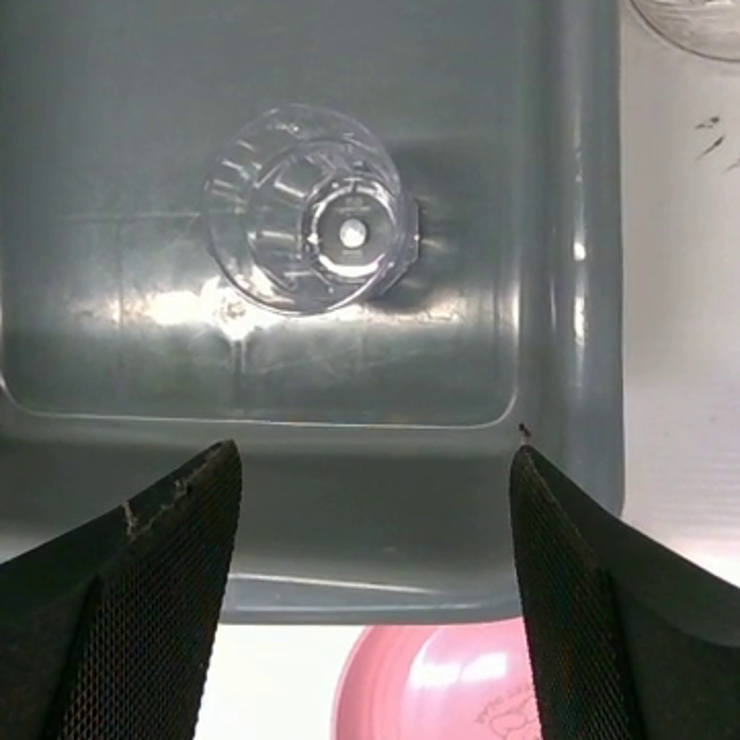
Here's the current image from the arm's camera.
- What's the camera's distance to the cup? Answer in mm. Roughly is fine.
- 407 millimetres
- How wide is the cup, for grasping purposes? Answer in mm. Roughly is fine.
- 107 millimetres
